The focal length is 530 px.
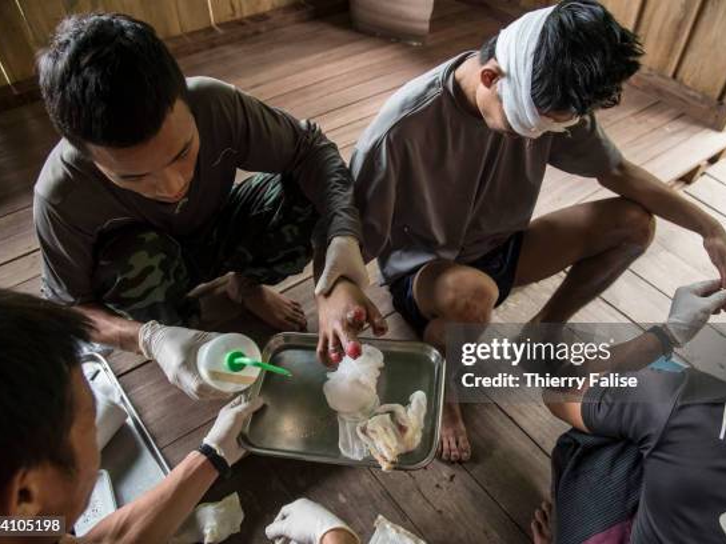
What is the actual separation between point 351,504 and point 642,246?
1034 mm

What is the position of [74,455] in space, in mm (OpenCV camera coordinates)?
(-382, 243, 702)

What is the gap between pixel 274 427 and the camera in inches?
49.4

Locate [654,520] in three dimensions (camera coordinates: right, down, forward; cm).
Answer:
(49, 41, 87)

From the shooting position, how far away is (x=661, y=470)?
0.87 meters

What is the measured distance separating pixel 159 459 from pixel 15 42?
2.05m

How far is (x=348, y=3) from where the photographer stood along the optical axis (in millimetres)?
3094

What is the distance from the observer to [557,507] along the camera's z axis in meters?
1.12

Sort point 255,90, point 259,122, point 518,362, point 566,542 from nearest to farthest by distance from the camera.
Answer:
point 566,542, point 259,122, point 518,362, point 255,90

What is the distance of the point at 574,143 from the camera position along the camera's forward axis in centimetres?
132

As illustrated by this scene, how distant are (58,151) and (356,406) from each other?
32.3 inches

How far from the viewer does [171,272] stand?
1258mm

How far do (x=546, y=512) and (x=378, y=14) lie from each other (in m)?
2.57

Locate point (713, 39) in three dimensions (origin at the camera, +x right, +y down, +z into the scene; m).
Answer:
(1.50, -1.00, 2.23)

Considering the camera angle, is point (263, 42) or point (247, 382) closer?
point (247, 382)

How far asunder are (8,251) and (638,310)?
212cm

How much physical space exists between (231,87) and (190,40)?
179cm

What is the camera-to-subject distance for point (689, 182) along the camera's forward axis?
2221 mm

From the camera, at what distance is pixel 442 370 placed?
131 cm

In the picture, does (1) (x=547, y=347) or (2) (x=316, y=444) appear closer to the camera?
(2) (x=316, y=444)

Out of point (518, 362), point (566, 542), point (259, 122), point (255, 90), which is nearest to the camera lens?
point (566, 542)

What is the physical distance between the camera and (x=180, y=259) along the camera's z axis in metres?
1.29

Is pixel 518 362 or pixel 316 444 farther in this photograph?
pixel 518 362
